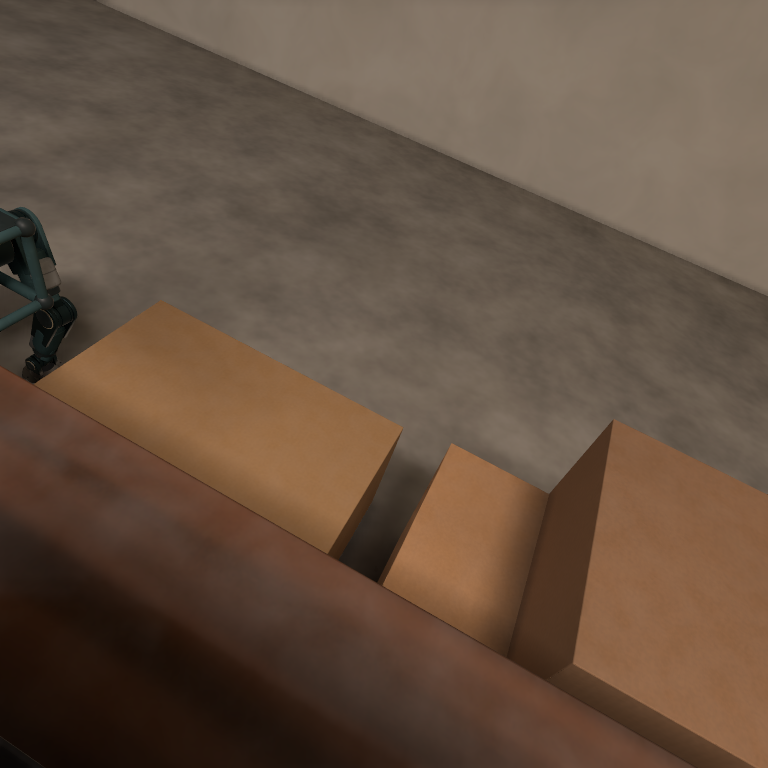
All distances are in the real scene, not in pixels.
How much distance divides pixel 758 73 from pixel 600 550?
2.573 metres

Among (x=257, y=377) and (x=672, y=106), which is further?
(x=672, y=106)

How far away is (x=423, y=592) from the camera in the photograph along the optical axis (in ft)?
2.575

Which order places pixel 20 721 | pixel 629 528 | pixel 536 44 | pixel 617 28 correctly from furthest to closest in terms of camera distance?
pixel 536 44 > pixel 617 28 > pixel 629 528 > pixel 20 721

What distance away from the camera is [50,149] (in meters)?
2.049

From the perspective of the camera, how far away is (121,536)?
280mm

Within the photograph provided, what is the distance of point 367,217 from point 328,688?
7.243 feet

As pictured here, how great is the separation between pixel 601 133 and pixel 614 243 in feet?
1.763

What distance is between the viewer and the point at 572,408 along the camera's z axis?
1745 millimetres

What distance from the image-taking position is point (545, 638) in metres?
0.642

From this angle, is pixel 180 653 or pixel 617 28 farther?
pixel 617 28

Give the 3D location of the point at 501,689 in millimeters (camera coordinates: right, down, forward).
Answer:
(61, 158, 273)

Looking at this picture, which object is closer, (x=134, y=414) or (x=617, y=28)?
(x=134, y=414)

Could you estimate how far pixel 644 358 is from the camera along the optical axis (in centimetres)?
205.3

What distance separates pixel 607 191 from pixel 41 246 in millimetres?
2596

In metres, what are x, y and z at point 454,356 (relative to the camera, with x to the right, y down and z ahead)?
(0.238, -0.093, 1.782)

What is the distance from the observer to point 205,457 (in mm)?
943

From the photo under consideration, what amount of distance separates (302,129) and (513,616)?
2.649 meters

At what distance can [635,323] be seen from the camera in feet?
7.279

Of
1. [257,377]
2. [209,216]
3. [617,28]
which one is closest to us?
[257,377]

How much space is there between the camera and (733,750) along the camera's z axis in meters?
0.518

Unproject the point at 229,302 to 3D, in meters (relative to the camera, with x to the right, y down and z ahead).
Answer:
(-0.496, -0.261, 1.694)

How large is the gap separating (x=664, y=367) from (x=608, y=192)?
1173mm
